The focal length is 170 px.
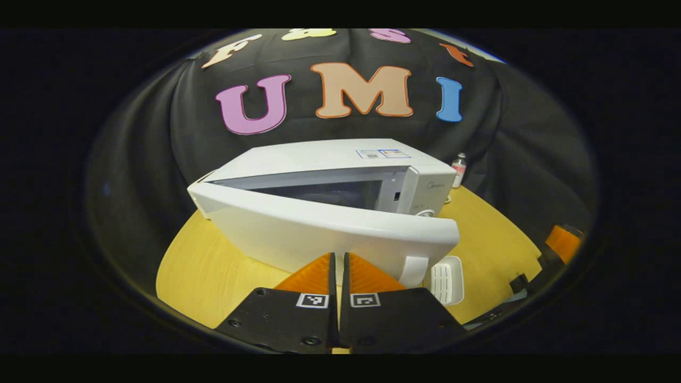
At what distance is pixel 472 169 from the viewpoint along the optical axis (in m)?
0.666

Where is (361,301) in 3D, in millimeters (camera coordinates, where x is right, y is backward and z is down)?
(11, -72, 63)

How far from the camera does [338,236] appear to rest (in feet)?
0.447

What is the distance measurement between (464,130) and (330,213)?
0.741 m

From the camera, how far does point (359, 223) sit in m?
0.130

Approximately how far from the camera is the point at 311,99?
18.90 inches

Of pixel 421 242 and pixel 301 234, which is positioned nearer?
pixel 421 242

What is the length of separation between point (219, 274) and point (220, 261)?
0.150 ft

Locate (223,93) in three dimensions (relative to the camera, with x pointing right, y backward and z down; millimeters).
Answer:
(-445, -422, -439)

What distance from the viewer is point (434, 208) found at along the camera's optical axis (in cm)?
26.3

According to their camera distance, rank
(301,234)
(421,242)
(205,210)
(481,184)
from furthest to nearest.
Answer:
(481,184) > (205,210) > (301,234) > (421,242)

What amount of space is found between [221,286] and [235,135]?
0.583m

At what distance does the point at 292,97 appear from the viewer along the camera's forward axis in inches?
18.53

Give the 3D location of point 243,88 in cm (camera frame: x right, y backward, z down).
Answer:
(-34.9, -42.7, -43.9)

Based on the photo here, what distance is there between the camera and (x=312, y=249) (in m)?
0.170

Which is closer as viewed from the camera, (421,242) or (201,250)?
(421,242)

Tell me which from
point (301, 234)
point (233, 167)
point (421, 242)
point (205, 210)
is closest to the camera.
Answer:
point (421, 242)

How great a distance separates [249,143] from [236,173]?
1.386 ft

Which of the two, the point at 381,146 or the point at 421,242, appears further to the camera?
the point at 381,146

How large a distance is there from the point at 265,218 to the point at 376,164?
6.50 inches

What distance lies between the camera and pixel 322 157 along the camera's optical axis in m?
0.261

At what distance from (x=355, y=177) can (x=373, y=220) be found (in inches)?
4.45

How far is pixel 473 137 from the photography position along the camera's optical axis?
1.772 ft
